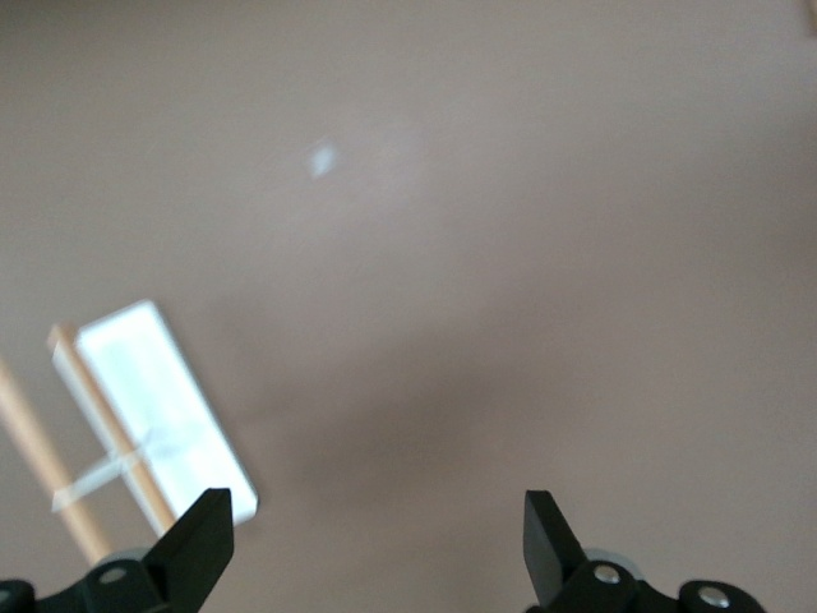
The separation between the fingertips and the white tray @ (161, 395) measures forty-one centimetres.
